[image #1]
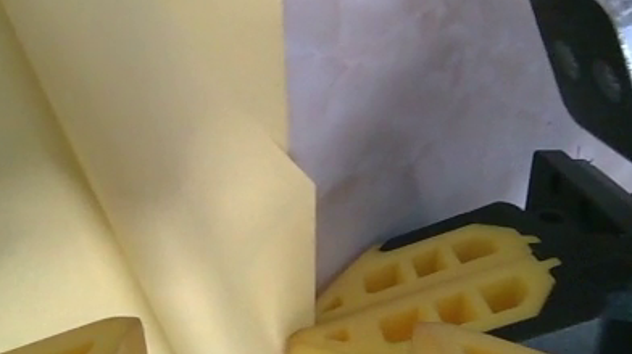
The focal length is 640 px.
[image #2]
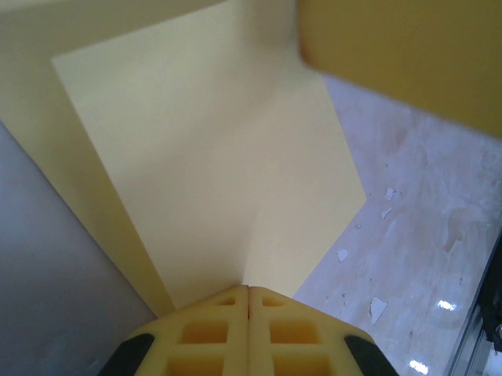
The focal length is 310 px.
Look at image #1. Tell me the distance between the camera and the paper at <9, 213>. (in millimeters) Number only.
110
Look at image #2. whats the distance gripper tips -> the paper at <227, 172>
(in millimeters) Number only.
40
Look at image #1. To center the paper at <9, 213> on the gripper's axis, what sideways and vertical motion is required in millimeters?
left 47; up 9
